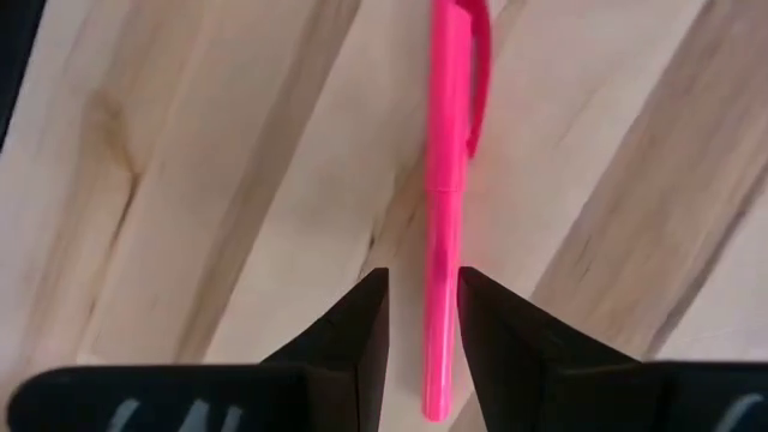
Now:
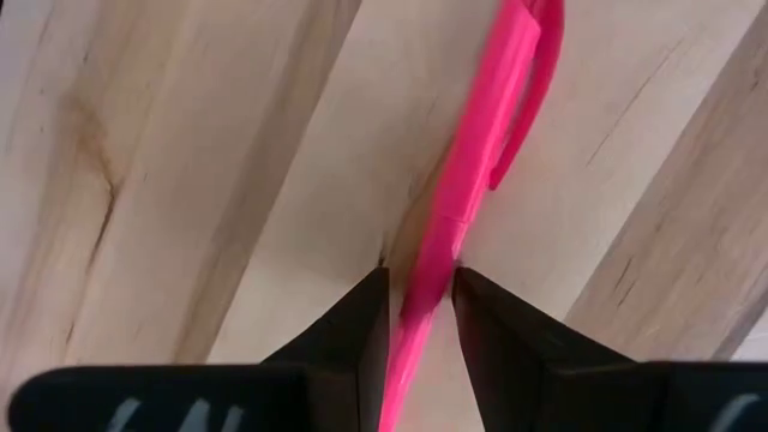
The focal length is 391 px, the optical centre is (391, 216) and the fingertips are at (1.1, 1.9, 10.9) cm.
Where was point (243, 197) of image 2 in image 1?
[249, 186]
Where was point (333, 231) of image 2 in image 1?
[329, 216]
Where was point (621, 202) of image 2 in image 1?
[579, 188]
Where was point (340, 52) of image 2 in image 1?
[336, 60]
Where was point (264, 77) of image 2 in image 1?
[271, 78]
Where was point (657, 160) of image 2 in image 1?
[609, 152]
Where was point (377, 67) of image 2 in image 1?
[367, 72]
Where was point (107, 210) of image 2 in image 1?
[128, 196]
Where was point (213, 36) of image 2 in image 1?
[227, 40]
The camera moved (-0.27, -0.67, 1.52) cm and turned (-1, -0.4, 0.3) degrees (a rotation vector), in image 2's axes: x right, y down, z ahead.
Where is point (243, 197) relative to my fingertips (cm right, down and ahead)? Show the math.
Match in image 1: (249, 186)
Lens distortion: small
Corrected for the turn = (249, 186) rotated by (1, 0.4, -0.3) degrees = (252, 180)
Parallax in y = 180 - 197 = -17 px
Pixels from centre = 180 - 216 = -36 px
Depth = (focal length * move down - pixels from centre * move ahead) / parallax = (391 * (-0.67) - (-36) * 1.52) / (-17) = (-261.97 - (-54.72)) / (-17) = -207.25 / (-17) = 12.2 cm
Right of the camera = (x - centre x) * depth / focal length = (243 - 391) * 12.2 / 391 = -4.6 cm
Down from the camera = (y - centre y) * depth / focal length = (197 - 216) * 12.2 / 391 = -0.6 cm
Offset = (right, down, depth) - fingertips = (-4.6, -0.6, 12.2) - (1.1, 1.9, 10.9) = (-5.7, -2.5, 1.3) cm
Is that point where the fingertips would close? no
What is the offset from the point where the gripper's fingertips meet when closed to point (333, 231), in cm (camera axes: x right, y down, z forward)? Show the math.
Match in image 1: (329, 216)
Lens distortion: small
Corrected for the turn = (329, 216) rotated by (1, 0.4, -0.3) degrees = (332, 209)
Parallax in y = 209 - 231 = -22 px
Pixels from centre = 209 - 216 = -7 px
Depth = (focal length * move down - pixels from centre * move ahead) / parallax = (391 * (-0.67) - (-7) * 1.52) / (-22) = (-261.97 - (-10.64)) / (-22) = -251.33 / (-22) = 11.4 cm
Right of the camera = (x - centre x) * depth / focal length = (333 - 391) * 11.4 / 391 = -1.7 cm
Down from the camera = (y - centre y) * depth / focal length = (231 - 216) * 11.4 / 391 = 0.4 cm
Offset = (right, down, depth) - fingertips = (-1.7, 0.4, 11.4) - (1.1, 1.9, 10.9) = (-2.8, -1.5, 0.5) cm
Is that point where the fingertips would close? maybe
